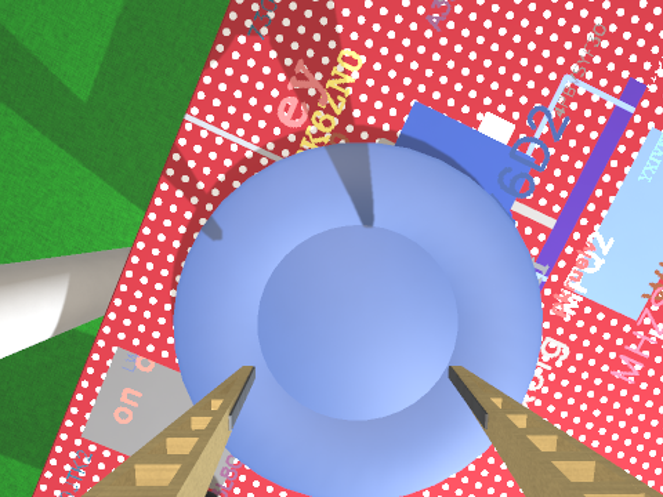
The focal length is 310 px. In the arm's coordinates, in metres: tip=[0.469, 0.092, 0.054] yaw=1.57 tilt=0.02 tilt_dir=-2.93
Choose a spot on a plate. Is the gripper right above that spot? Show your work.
Plate: pixel (358, 318)
Spot straight below the gripper: (345, 318)
Error right in the picture ≈ 0.009 m
Error up in the picture ≈ 0.001 m
Picture right, in the arm's axes = (cos(yaw), sin(yaw)) = (cos(1.57), sin(1.57)) = (0.001, 1.000)
Picture up, in the arm's axes = (-sin(yaw), cos(yaw)) = (-1.000, 0.001)
Move = error right · picture right + error up · picture up = 0.009 · (0.001, 1.000) + 0.001 · (-1.000, 0.001) = (-0.001, 0.009) m
New position = tip + move = (0.469, 0.092) + (-0.001, 0.009) = (0.468, 0.101) m
Length of the move = √((-0.001)² + 0.009²) = 0.009 m
Lined up (within 0.02 m)? 0.009 < 0.02, so yes
